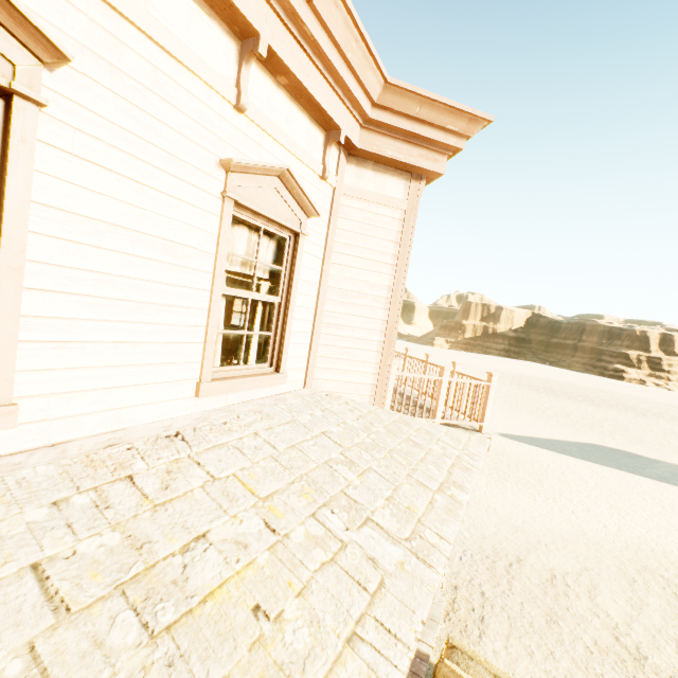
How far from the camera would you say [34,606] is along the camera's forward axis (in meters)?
1.39

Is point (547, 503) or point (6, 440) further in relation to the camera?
point (547, 503)

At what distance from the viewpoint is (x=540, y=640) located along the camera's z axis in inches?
233

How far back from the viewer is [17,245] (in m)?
1.86

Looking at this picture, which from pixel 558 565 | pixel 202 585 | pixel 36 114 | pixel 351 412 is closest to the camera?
pixel 202 585

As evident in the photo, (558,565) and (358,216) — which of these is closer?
(358,216)

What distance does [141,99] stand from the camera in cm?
230

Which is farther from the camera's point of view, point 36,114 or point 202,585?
point 36,114

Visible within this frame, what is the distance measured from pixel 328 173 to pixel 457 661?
6453 mm

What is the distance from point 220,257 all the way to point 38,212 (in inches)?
50.8

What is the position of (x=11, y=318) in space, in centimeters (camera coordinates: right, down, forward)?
(-183, -12, 189)

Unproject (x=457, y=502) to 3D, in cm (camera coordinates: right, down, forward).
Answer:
(118, 164, 340)

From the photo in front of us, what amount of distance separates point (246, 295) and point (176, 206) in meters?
1.11

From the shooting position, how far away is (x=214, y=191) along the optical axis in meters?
2.91

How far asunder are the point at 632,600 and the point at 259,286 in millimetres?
11072

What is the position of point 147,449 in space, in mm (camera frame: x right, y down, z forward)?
(-1388, 804, 2461)

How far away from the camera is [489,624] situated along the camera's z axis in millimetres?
6070

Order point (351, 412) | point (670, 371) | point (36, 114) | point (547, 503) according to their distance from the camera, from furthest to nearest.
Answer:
point (670, 371) > point (547, 503) > point (351, 412) > point (36, 114)

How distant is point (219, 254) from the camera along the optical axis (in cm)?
304

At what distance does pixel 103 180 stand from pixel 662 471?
23.5 meters

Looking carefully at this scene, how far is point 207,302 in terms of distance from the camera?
9.97ft

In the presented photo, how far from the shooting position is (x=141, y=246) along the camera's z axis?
2461mm

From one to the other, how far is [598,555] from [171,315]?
11.5 m
